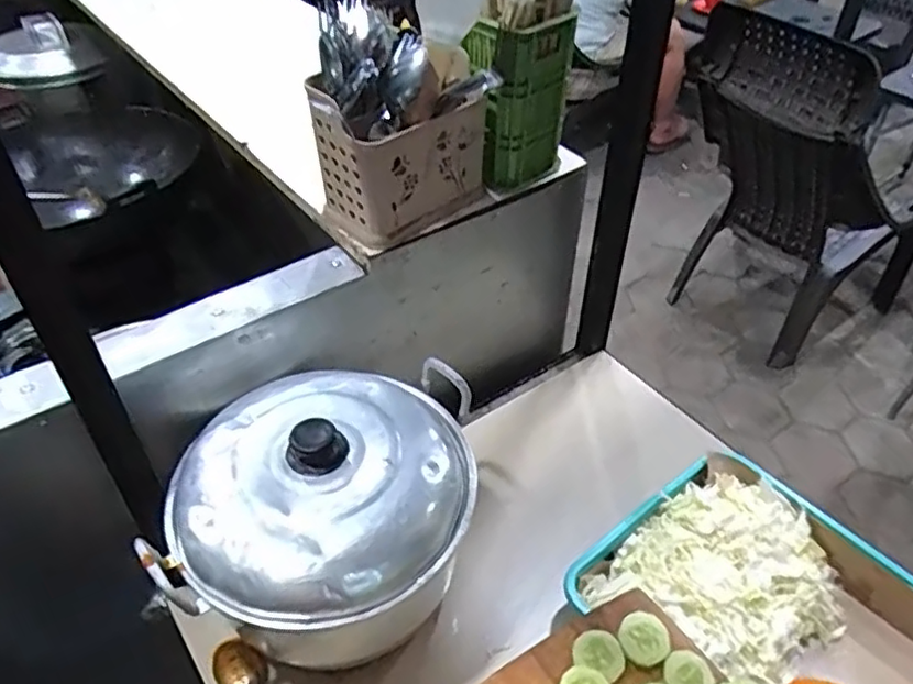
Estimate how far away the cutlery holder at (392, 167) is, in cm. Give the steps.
Opposite edges: (312, 129), (485, 129)
Real size ≈ 16.6 cm
Apparent size = 485 − 312 = 173 px
Focal length ≈ 710 px
Distance from the camera = focal length × real size ÷ apparent size = 710 × 16.6 ÷ 173 = 68.1 cm
